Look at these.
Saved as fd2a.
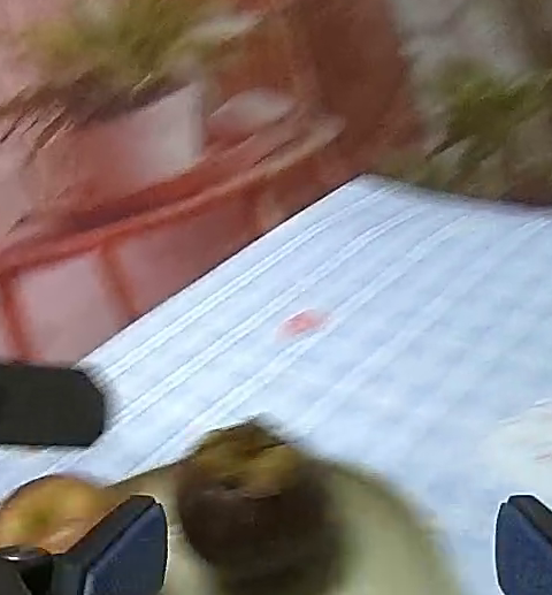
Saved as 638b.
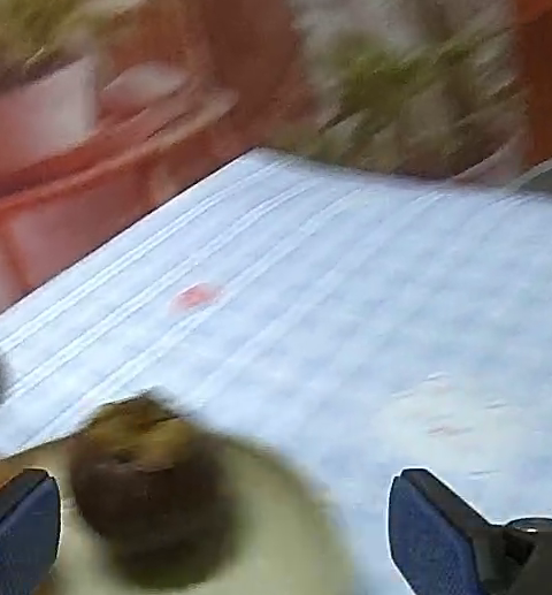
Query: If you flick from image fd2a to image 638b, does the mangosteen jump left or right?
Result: left
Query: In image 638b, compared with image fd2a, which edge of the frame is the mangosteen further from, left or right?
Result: right
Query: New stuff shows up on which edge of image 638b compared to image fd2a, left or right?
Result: right
